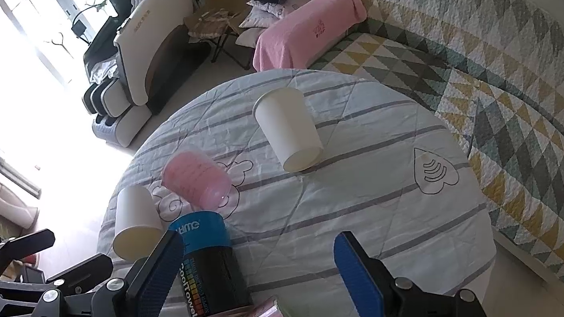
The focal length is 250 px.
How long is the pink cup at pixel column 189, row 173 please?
82 mm

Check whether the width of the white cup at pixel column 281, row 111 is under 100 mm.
Yes

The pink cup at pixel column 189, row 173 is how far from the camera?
278 mm

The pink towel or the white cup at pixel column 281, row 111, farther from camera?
The pink towel

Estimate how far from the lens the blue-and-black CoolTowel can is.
195 mm

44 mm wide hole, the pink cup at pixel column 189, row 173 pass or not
No

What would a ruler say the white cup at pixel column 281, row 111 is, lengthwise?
102 mm

